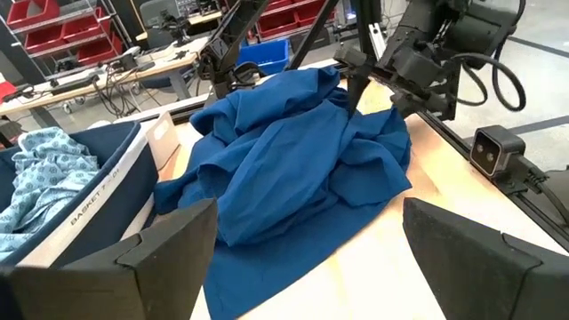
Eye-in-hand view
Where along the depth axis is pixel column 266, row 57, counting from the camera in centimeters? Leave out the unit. 207.9
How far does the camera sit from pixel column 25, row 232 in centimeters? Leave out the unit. 33.4
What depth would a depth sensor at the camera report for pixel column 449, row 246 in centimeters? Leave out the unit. 8.1
